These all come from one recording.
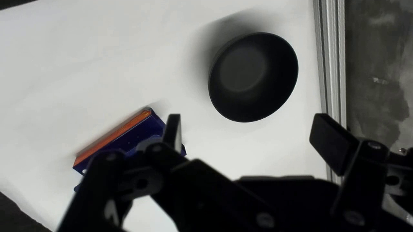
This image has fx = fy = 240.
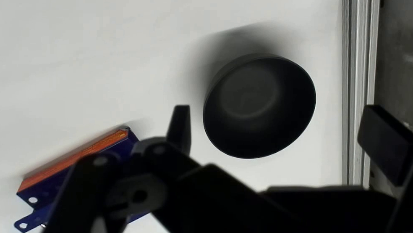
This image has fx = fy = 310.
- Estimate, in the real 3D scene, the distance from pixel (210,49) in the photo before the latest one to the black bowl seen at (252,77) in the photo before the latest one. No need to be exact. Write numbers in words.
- ten centimetres
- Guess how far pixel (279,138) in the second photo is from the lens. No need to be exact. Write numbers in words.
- forty-seven centimetres
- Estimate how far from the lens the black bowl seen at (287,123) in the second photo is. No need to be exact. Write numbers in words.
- forty-six centimetres
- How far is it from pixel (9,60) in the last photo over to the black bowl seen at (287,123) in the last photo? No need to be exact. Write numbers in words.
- thirty-eight centimetres
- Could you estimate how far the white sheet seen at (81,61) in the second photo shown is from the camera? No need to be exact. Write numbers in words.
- forty-two centimetres
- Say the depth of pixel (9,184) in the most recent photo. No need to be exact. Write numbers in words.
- forty-nine centimetres
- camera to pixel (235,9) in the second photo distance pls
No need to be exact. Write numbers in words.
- forty-one centimetres
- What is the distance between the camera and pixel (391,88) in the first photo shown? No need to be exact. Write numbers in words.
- forty centimetres
